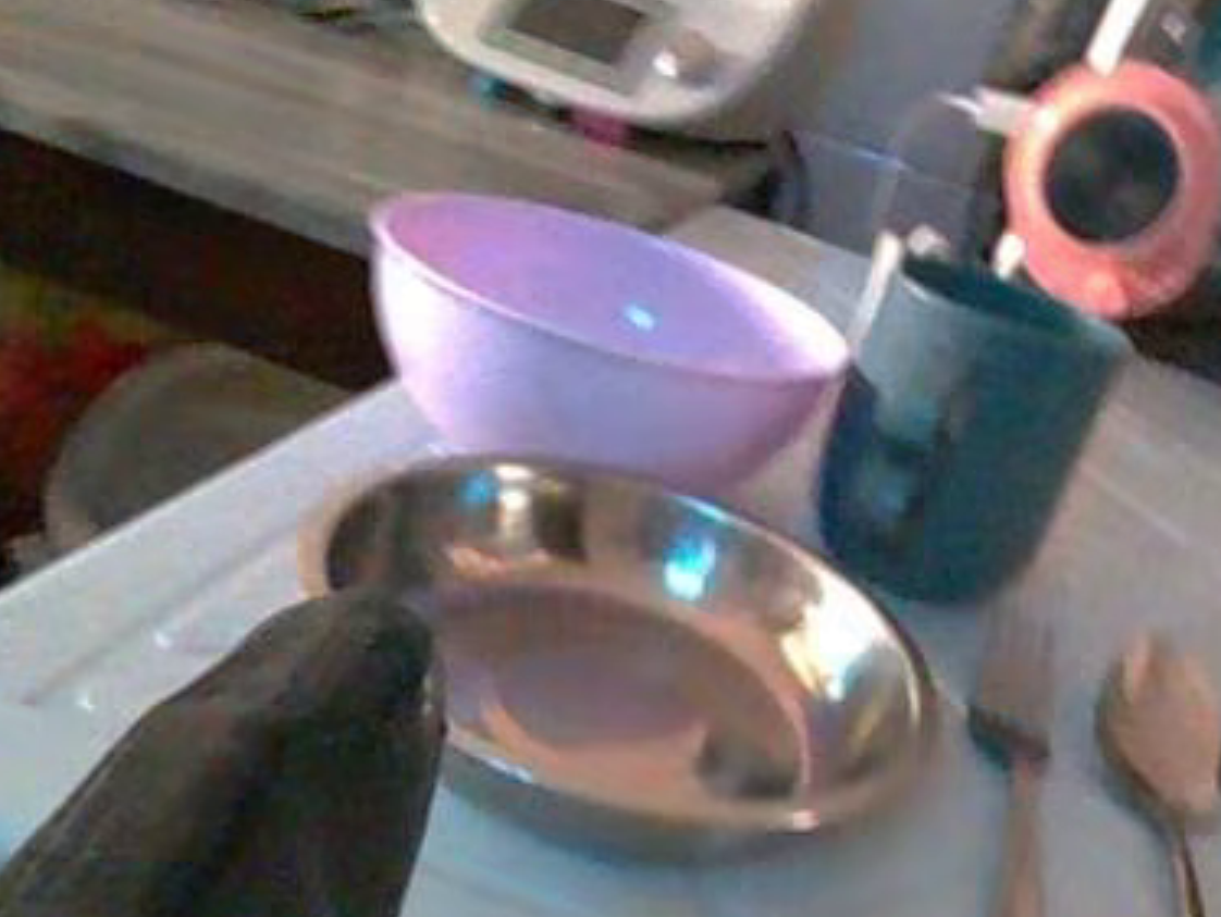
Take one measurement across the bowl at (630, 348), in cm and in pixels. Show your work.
Actual size ≈ 12.5 cm
Edges: (378, 306), (832, 382)
Apparent size = √((832 − 378)² + (382 − 306)²) = 460 px
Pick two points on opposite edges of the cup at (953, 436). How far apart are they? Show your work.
Actual size ≈ 6.9 cm
Edges: (847, 388), (1064, 487)
Apparent size = √((1064 − 847)² + (487 − 388)²) = 239 px
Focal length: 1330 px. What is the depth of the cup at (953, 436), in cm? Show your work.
Depth = focal length × actual size / apparent size = 1330 × 6.9 / 239 = 38.4 cm
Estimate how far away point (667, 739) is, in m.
0.29
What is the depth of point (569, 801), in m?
0.23
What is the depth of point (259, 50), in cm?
81.4
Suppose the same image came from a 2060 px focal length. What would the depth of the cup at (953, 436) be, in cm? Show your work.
Depth = focal length × actual size / apparent size = 2060 × 6.9 / 239 = 59.5 cm
